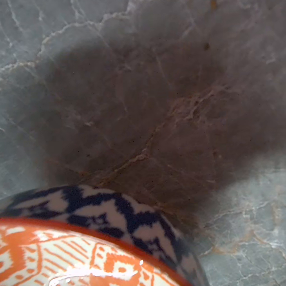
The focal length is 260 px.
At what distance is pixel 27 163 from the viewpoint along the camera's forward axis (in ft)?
0.48

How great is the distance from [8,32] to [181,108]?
0.07m

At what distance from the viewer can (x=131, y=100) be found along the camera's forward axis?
120mm

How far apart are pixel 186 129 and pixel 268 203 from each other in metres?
0.06

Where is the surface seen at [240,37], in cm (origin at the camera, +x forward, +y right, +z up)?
(9.8, 3.8, 3.8)

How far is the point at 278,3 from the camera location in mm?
90

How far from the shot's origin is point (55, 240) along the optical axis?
14.4cm

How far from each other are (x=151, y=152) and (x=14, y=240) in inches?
2.78

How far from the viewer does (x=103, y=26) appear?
0.11m

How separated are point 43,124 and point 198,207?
0.268 feet

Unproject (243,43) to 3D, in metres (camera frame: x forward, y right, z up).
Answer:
(0.098, 0.040, 0.036)

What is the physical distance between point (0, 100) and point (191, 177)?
0.297ft

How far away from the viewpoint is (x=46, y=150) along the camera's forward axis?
0.14 m

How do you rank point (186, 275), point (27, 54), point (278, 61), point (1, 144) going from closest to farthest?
point (186, 275), point (278, 61), point (27, 54), point (1, 144)

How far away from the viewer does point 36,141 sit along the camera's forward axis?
14.0cm

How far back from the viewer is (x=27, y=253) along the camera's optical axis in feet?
0.46

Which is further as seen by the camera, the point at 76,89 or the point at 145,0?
the point at 76,89

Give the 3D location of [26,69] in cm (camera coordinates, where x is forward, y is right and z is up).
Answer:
(12.6, -4.6, 2.8)

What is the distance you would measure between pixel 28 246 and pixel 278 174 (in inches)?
4.83

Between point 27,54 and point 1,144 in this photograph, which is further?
point 1,144

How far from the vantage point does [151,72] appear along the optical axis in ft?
0.37

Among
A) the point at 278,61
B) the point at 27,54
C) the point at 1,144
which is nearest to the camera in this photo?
the point at 278,61

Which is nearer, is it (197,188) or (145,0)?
(145,0)
